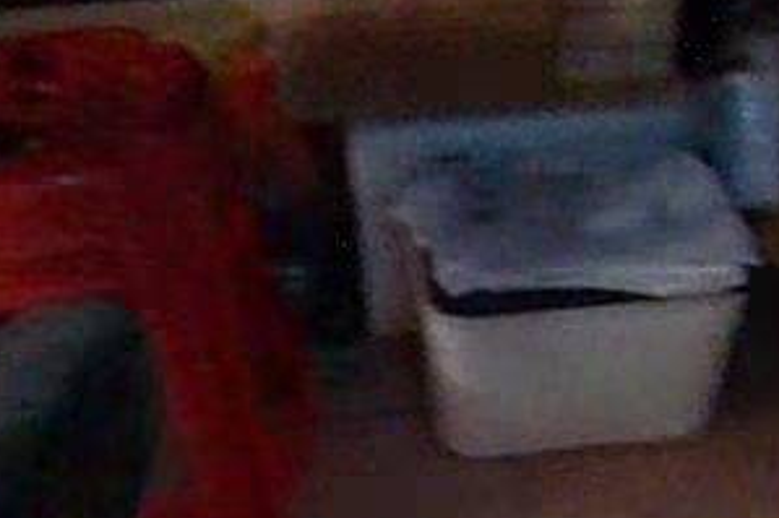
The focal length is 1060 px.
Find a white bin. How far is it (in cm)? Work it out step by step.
Location: (558, 373)
Edge pixels: (432, 379), (728, 354)
Apparent size = √((728 − 432)² + (379 − 354)²) = 297 px
Physical size ≈ 29.7 cm
Depth = focal length × physical size / apparent size = 1060 × 29.7 / 297 = 106.0 cm
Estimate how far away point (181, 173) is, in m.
0.812
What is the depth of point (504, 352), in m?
1.035
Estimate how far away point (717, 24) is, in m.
1.172
